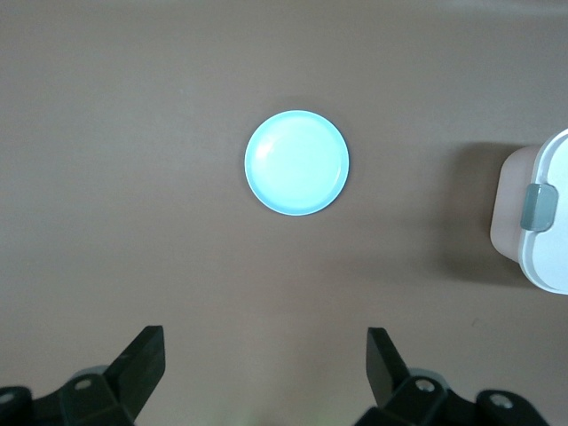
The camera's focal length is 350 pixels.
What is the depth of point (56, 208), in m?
0.662
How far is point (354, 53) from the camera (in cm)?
60.2
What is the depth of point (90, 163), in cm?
64.8
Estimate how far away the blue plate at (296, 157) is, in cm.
62.3
